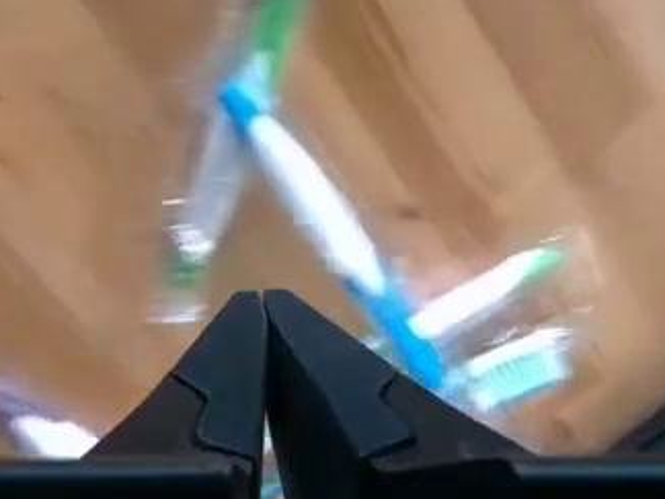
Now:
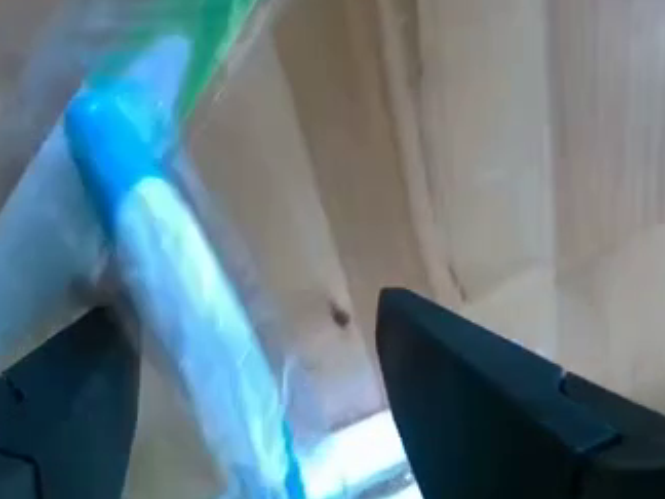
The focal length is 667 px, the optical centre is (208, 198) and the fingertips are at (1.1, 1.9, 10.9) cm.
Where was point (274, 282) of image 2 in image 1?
[361, 188]
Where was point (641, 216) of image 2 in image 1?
[609, 115]
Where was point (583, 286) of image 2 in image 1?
[590, 172]
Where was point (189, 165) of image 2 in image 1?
[291, 117]
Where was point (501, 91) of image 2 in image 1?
[457, 52]
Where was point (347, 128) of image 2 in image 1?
[373, 94]
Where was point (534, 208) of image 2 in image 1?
[518, 120]
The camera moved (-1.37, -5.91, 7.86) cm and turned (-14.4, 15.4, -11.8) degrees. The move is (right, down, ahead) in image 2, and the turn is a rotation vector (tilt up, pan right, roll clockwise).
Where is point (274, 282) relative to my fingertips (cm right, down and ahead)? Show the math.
Same point in image 1: (361, 188)
Lens distortion: small
With the camera's turn undone = (361, 188) rotated by (14.4, -15.4, 11.8) degrees = (198, 32)
Disparity in y = 32 - 282 = -250 px
Pixels from centre = 32 - 198 = -166 px
Depth = (focal length × move down - pixels from centre × move ahead) / disparity = (667 × (-5.91) - (-166) × 7.86) / (-250) = (-3941.97 - (-1304.76)) / (-250) = -2637.21 / (-250) = 10.5 cm
Right of the camera = (x - centre x) × depth / focal length = (274 - 208) × 10.5 / 667 = 1.0 cm
Down from the camera = (y - centre y) × depth / focal length = (282 - 198) × 10.5 / 667 = 1.3 cm
Offset = (right, down, depth) - fingertips = (1.0, 1.3, 10.5) - (1.1, 1.9, 10.9) = (-0.1, -0.6, -0.4) cm
Is that point where the fingertips would close? yes
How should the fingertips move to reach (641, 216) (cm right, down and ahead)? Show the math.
Same point in image 1: (609, 115)
Lens distortion: small
With the camera's turn undone = (609, 115) rotated by (14.4, -15.4, 11.8) degrees = (431, 19)
Disparity in x = 431 - 641 = -210 px
Pixels from centre = 431 - 208 = 223 px
Depth = (focal length × move right - pixels from centre × move ahead) / disparity = (667 × (-1.37) - 223 × 7.86) / (-210) = (-913.79 - 1752.78) / (-210) = -2666.57 / (-210) = 12.7 cm
Right of the camera = (x - centre x) × depth / focal length = (641 - 208) × 12.7 / 667 = 8.2 cm
Down from the camera = (y - centre y) × depth / focal length = (216 - 198) × 12.7 / 667 = 0.3 cm
Offset = (right, down, depth) - fingertips = (8.2, 0.3, 12.7) - (1.1, 1.9, 10.9) = (7.1, -1.6, 1.8) cm
Is that point where the fingertips would close? no
